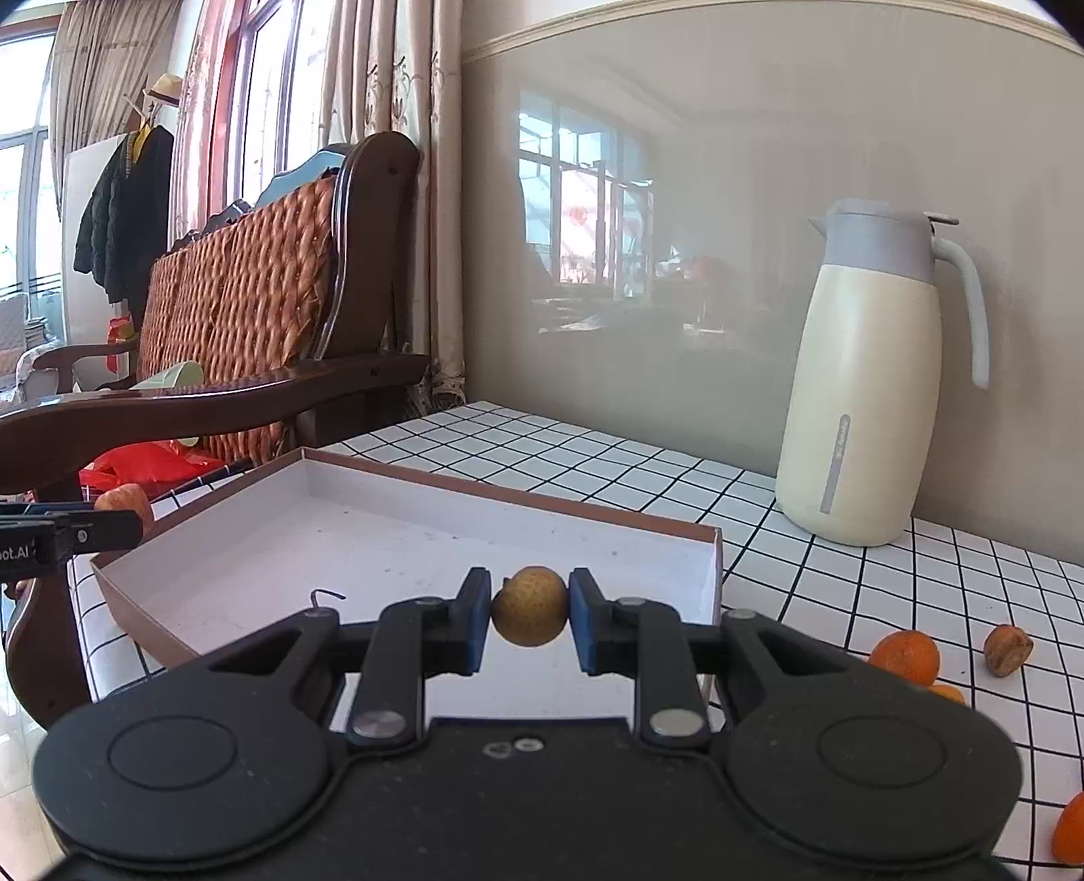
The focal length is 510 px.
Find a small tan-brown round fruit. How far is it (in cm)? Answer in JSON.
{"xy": [528, 610], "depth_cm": 12.4}
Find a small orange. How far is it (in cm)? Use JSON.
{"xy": [908, 652], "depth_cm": 18.7}
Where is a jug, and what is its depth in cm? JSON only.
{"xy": [867, 374], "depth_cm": 30.8}
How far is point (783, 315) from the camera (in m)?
0.46
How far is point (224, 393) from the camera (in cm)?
47.4
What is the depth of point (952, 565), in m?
0.30
